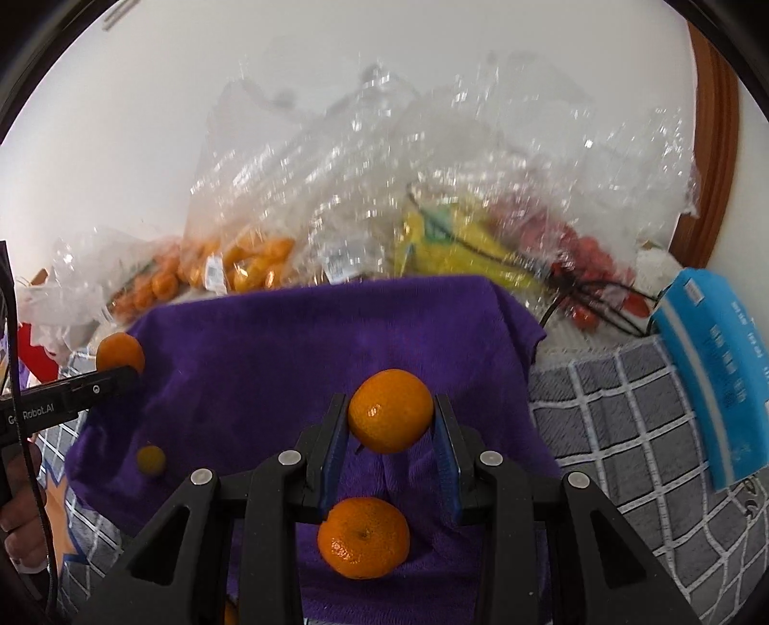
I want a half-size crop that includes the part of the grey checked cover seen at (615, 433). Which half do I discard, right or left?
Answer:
left
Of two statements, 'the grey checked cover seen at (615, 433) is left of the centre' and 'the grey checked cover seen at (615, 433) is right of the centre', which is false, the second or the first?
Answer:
the first
